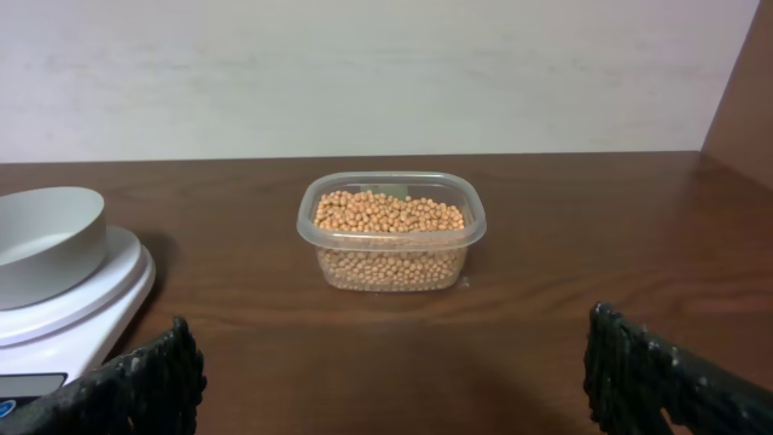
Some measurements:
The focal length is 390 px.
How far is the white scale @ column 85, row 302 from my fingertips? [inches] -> 11.8 inches
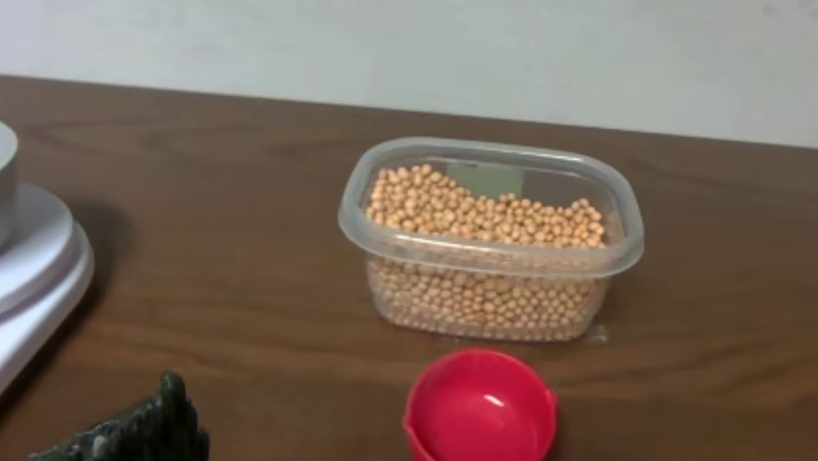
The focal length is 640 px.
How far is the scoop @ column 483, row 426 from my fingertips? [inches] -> 7.9 inches
